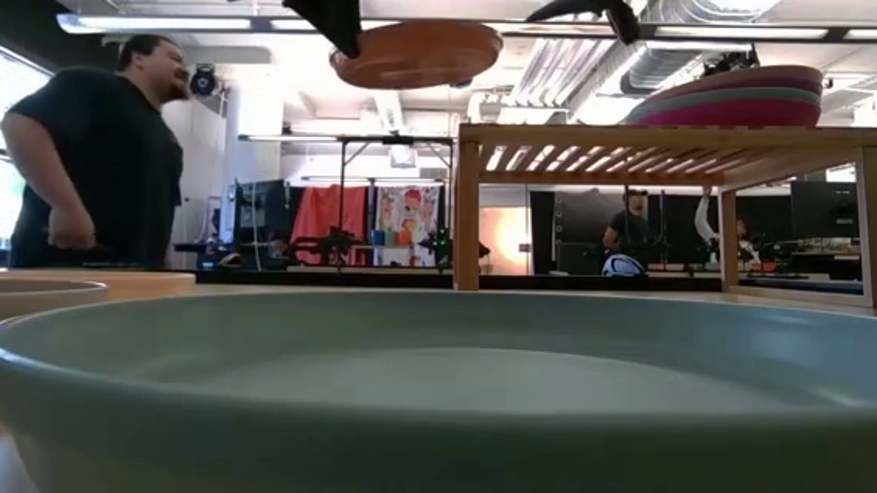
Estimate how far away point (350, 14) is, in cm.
47.0
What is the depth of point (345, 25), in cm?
46.1
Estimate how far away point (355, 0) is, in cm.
46.9
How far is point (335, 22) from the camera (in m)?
0.463
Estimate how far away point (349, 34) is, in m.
0.465
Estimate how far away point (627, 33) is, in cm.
52.6
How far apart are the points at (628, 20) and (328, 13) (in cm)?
30.1
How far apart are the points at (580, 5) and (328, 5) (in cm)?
25.5
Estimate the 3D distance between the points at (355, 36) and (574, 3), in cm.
22.9
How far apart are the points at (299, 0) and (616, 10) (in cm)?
32.7
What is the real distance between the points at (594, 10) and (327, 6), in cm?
26.8
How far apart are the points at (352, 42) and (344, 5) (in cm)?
3.2
